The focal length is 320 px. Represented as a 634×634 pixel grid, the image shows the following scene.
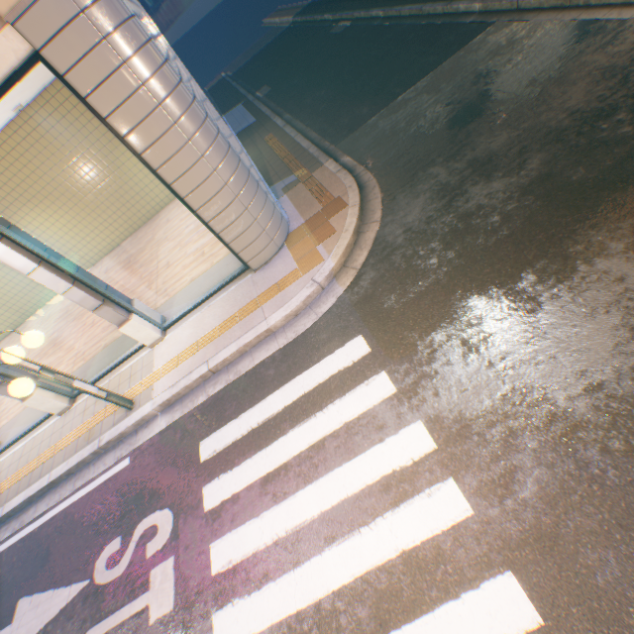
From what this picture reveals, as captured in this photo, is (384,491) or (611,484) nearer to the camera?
(611,484)

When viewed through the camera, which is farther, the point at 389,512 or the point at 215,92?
the point at 215,92

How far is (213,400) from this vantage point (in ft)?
18.2

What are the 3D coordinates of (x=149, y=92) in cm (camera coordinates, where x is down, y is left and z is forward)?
(-312, 233, 440)

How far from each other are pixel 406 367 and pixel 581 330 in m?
1.88

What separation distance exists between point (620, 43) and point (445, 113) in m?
2.81

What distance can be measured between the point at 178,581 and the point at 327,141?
9.89 m

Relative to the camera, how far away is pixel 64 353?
9.48 metres

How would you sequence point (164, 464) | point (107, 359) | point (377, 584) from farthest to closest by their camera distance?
1. point (107, 359)
2. point (164, 464)
3. point (377, 584)

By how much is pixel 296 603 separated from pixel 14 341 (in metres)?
15.3

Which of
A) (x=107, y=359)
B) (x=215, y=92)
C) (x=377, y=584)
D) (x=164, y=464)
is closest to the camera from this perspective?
(x=377, y=584)

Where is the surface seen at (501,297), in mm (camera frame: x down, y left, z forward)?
(-244, -2334, 4004)

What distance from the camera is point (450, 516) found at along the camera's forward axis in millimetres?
3078

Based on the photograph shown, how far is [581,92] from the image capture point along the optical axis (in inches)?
205

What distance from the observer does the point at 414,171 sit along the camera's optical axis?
20.5ft

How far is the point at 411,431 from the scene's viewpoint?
3674mm

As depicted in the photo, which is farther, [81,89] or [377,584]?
[81,89]

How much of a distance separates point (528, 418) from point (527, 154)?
427cm

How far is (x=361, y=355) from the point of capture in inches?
180

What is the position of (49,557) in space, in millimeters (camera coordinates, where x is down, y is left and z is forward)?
(4147, 4626, 5473)

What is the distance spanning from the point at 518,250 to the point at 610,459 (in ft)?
8.54

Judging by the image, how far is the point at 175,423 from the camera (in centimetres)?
572

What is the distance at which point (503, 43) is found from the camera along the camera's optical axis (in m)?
7.18
